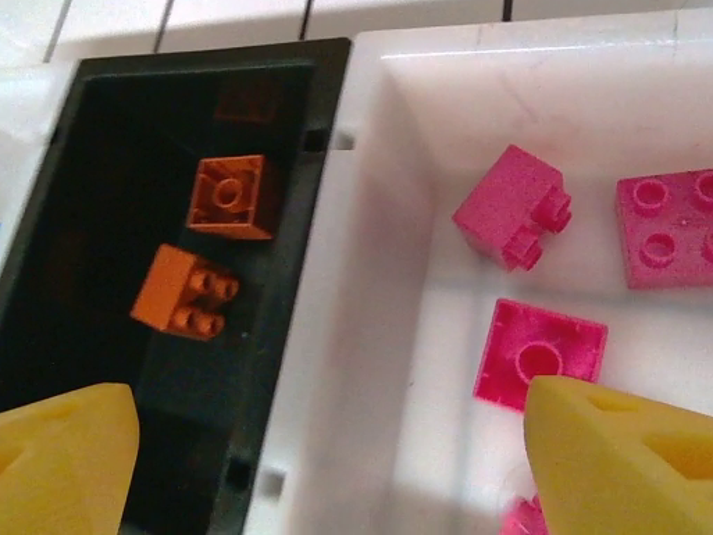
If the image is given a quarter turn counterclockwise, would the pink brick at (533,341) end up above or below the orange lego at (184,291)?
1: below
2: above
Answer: 2: above
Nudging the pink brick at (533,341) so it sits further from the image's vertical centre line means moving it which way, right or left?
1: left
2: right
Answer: 2: right
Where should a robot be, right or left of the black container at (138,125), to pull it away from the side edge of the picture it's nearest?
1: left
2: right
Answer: 2: right
